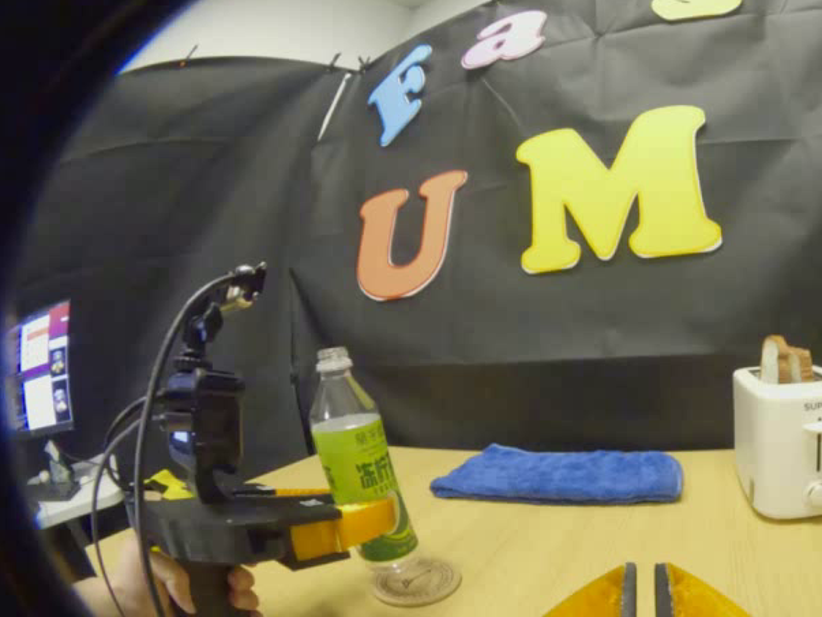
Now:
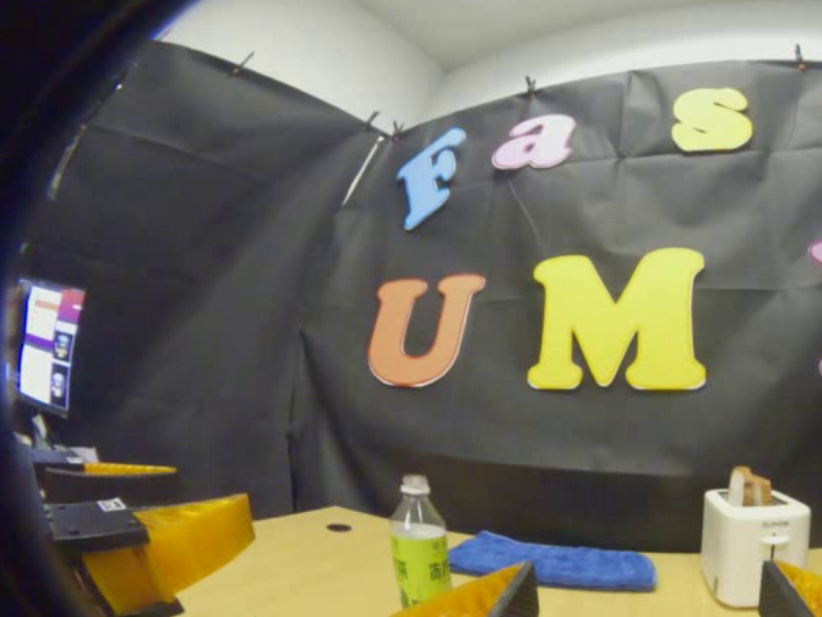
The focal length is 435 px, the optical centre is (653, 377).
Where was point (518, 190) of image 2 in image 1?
[492, 83]
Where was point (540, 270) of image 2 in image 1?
[523, 151]
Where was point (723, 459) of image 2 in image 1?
[751, 330]
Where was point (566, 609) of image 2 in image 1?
[574, 532]
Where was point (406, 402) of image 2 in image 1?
[400, 314]
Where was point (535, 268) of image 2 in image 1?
[517, 149]
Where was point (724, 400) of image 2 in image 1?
[746, 261]
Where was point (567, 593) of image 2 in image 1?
[577, 511]
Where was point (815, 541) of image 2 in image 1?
out of view
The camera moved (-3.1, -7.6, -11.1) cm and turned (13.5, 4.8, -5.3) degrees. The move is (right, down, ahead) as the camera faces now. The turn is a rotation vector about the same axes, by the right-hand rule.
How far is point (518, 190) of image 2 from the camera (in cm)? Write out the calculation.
In image 1: (492, 83)
Lens distortion: too large to triangulate
Depth ≈ 97.1 cm
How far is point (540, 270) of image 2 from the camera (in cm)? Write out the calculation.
In image 1: (523, 151)
Lens distortion: too large to triangulate
Depth ≈ 91.0 cm
